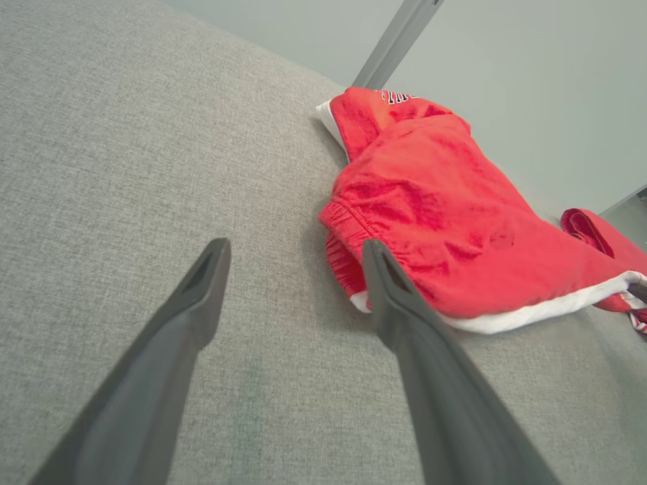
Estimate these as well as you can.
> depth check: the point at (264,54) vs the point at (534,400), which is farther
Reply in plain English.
Of the point at (264,54) and the point at (534,400), the one with the larger depth is the point at (264,54).
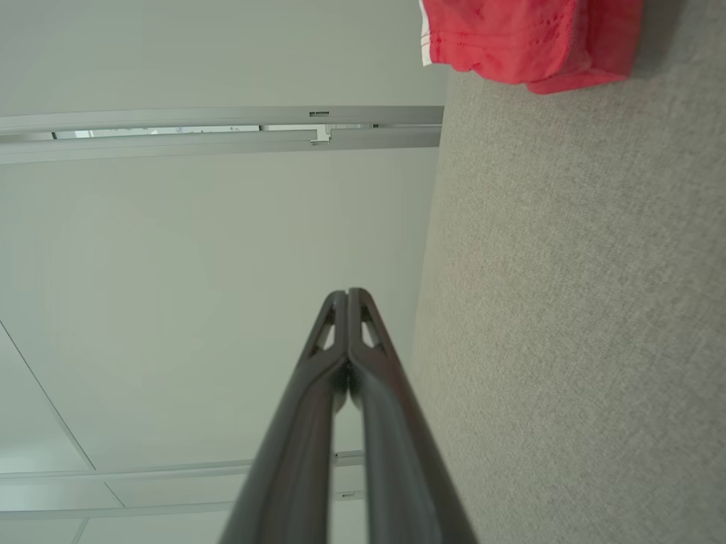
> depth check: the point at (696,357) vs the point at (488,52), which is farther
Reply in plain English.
Of the point at (696,357) and the point at (488,52), the one with the larger depth is the point at (488,52).
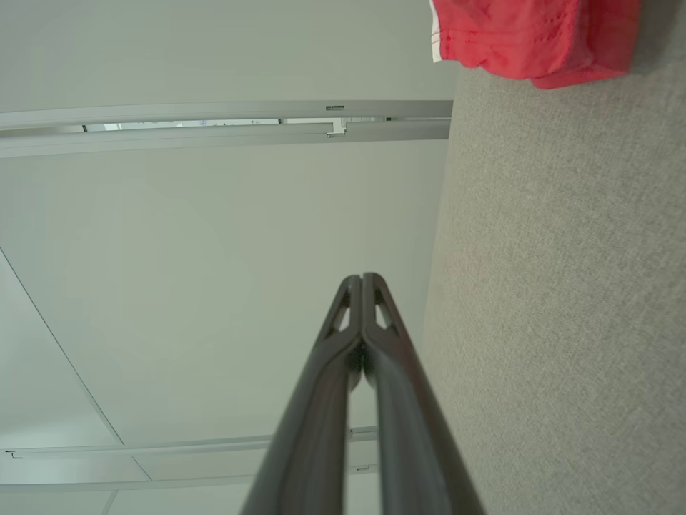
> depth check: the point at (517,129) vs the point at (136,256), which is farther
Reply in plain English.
Of the point at (517,129) and the point at (136,256), the one with the larger depth is the point at (136,256).
